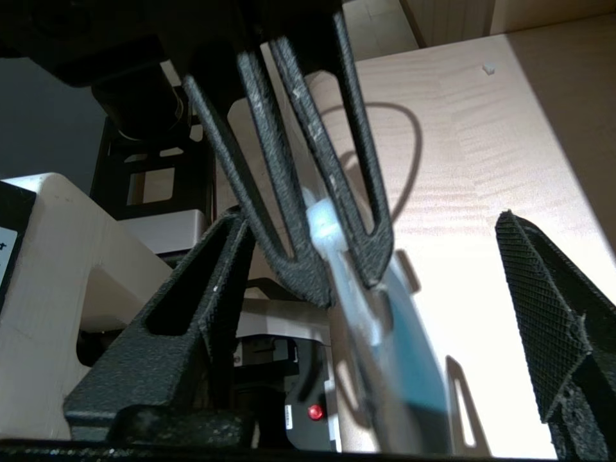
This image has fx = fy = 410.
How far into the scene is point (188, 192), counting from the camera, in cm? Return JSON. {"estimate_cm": 51.2}
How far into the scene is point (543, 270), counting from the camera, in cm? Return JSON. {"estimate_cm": 8.6}
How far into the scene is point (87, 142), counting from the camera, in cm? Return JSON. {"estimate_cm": 59.8}
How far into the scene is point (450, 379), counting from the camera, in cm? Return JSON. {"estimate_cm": 25.8}
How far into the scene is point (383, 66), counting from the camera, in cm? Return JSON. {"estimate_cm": 41.1}
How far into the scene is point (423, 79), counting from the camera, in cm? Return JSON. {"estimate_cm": 39.2}
